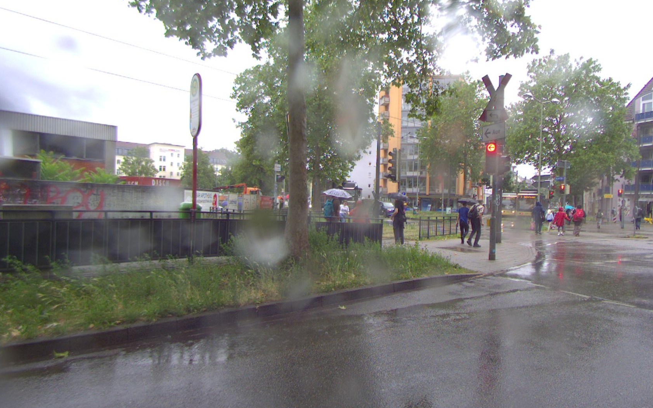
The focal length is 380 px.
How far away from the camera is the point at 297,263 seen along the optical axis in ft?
22.3

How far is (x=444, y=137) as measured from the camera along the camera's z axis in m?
55.1

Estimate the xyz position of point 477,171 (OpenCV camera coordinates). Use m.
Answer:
(4.26, -0.87, 10.60)

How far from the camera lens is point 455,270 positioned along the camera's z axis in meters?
7.86

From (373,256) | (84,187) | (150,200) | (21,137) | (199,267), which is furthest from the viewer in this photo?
(21,137)

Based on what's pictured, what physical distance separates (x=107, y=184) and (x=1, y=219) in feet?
38.5

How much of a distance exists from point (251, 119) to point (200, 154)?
3768 cm

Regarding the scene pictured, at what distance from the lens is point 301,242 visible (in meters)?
7.05

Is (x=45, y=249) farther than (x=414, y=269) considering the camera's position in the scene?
No

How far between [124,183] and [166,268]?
1237cm

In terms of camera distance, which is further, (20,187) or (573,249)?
(573,249)

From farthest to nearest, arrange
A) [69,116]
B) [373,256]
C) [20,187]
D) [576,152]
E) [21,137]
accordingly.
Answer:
[576,152] > [21,137] > [69,116] > [20,187] > [373,256]

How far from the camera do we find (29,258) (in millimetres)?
5953

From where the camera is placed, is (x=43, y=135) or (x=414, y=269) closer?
(x=414, y=269)

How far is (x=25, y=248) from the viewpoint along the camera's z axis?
586 cm

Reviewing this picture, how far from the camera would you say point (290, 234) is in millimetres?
7014

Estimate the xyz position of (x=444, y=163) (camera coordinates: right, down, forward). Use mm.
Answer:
(17046, -5608, 54510)

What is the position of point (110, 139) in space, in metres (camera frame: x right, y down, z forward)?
(-11.68, -3.34, 21.34)

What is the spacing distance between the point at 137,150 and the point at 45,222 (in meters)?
55.7

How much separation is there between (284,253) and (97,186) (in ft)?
41.6

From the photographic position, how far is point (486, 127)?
415 inches

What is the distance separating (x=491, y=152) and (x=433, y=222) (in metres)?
7.17

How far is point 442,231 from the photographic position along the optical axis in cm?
1803
